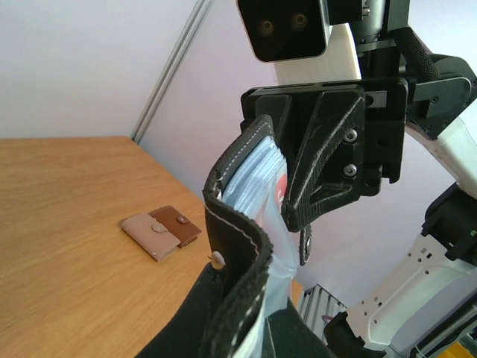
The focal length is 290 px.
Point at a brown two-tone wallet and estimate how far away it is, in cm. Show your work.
Location: (177, 224)
Edge pixels: (161, 207), (192, 241)
Size in pixels = √((192 - 161)² + (241 - 207)²) = 46 px
Actual size ≈ 11.1 cm
Distance from the camera = focal length × actual size / size in pixels = 290 × 11.1 / 46 = 70.0 cm
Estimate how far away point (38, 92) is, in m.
0.607
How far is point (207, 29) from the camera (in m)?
0.832
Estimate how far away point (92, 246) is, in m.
0.505
